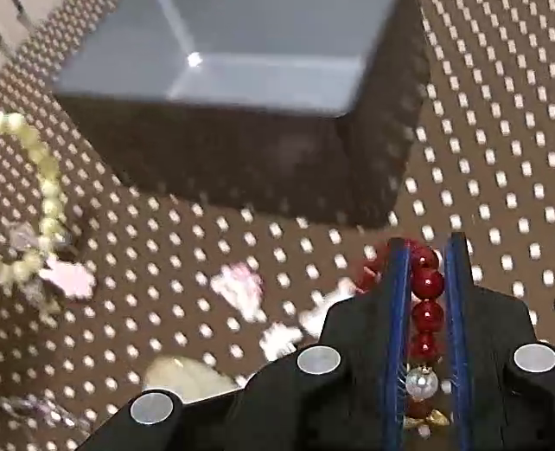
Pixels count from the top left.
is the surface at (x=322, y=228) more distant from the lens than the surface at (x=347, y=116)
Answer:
yes
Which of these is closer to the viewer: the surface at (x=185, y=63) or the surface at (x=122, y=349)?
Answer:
the surface at (x=122, y=349)
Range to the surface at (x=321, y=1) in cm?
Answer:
23.7cm
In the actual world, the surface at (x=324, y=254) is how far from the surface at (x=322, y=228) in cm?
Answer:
1.2cm
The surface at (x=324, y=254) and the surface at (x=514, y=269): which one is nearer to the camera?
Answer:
the surface at (x=514, y=269)
